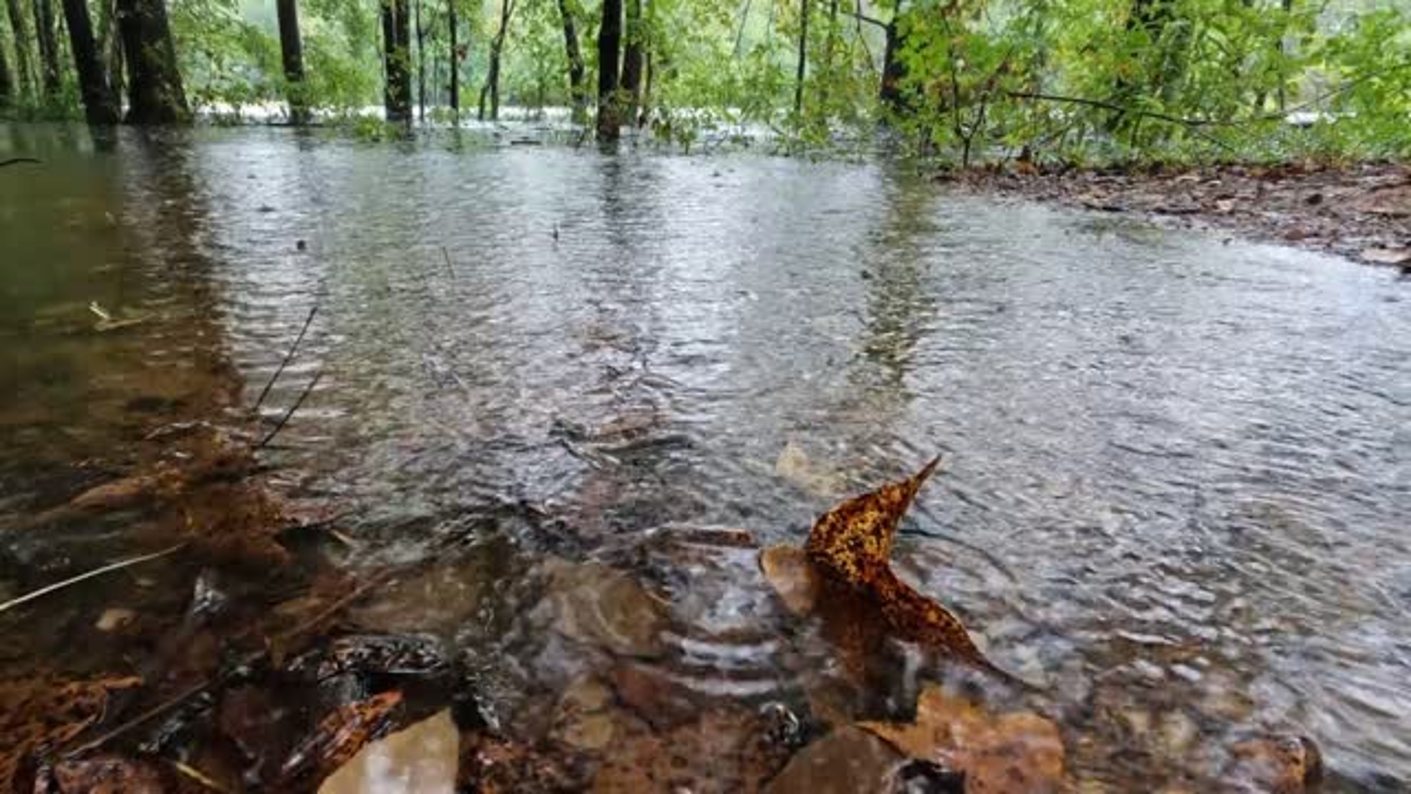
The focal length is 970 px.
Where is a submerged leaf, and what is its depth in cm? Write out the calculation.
Location: (340, 737)
Endpoints: (281, 781), (400, 695)
Span in pixels = √((400 - 281)² + (781 - 695)²) = 147 px
Physical span ≈ 4.9 cm
Distance = focal length · physical span / span in pixels = 970 · 4.9 / 147 = 32.3 cm
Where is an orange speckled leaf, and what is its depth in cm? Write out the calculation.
Location: (874, 574)
Endpoints: (841, 506), (1021, 684)
Span in pixels = √((1021 - 841)² + (684 - 506)²) = 253 px
Physical span ≈ 10.5 cm
Distance = focal length · physical span / span in pixels = 970 · 10.5 / 253 = 40.3 cm
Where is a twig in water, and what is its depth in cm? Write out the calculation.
Location: (228, 673)
Endpoints: (67, 757), (389, 576)
Span in pixels = √((389 - 67)² + (757 - 576)²) = 369 px
Physical span ≈ 12.4 cm
Distance = focal length · physical span / span in pixels = 970 · 12.4 / 369 = 32.6 cm
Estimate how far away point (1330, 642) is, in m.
0.370
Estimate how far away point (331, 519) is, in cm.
42.9
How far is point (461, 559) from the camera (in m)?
0.406
